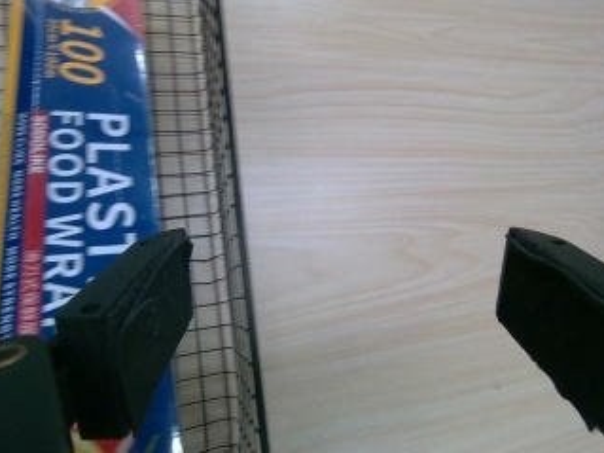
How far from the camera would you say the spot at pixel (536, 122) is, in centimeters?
33.9 cm.
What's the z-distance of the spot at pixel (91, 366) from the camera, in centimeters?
6.6 cm.
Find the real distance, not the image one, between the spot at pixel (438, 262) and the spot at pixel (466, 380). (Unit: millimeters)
81 mm.
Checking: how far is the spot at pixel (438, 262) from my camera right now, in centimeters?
28.5 cm.
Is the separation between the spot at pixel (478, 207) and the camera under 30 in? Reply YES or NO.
YES.
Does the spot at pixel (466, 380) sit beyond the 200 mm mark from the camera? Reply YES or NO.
YES.
